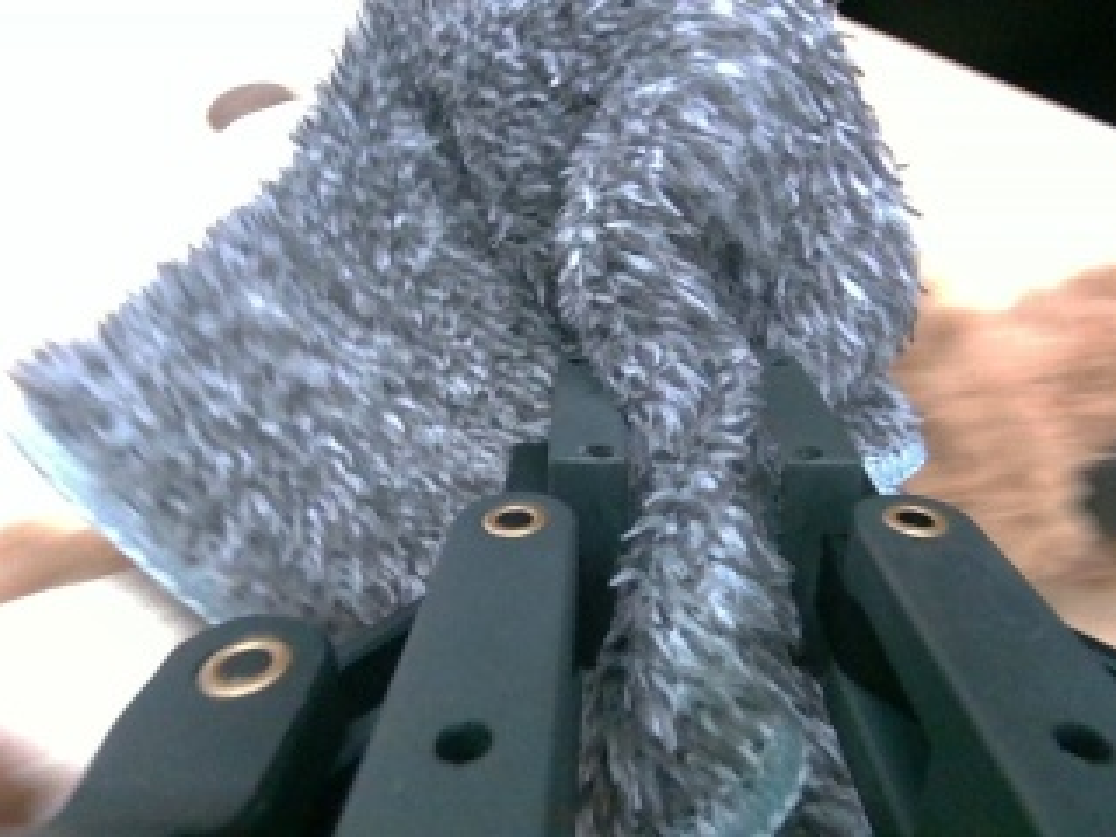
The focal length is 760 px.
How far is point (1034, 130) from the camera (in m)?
0.334
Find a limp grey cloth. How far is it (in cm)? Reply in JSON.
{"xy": [584, 179], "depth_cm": 11.2}
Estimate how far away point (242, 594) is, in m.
0.147
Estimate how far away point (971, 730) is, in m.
0.055
